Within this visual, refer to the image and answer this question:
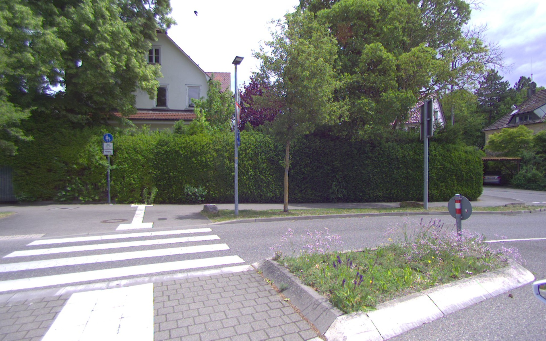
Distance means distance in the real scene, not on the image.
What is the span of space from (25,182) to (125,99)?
18.5ft

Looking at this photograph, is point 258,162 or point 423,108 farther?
point 258,162

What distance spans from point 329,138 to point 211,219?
28.6 feet

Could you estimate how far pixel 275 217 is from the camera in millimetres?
9226

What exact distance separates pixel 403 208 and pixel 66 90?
16.7 meters

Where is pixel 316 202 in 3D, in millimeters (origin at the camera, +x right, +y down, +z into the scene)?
(2066, 1403, 13790)

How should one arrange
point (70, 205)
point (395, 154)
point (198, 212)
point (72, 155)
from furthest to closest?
point (395, 154), point (72, 155), point (70, 205), point (198, 212)

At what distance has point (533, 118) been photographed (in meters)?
31.5

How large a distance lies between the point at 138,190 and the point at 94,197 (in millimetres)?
1999

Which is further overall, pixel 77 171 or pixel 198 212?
pixel 77 171

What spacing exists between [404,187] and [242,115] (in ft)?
32.6

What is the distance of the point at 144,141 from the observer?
1352 cm

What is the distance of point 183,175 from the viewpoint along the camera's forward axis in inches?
538

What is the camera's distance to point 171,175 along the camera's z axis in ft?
44.6

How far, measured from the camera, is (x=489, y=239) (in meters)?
6.33

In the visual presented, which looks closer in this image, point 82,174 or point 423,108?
point 423,108

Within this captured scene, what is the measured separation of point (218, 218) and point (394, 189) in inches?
426

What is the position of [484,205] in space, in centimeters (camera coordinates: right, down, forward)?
(971, 147, 1298)

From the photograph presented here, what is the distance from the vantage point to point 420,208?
1128 centimetres

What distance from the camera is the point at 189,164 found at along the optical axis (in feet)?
44.9

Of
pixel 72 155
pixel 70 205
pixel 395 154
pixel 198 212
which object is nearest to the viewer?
pixel 198 212

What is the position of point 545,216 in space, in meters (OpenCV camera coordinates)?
(9.98, 1.54, 10.35)

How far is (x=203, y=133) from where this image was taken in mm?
14570
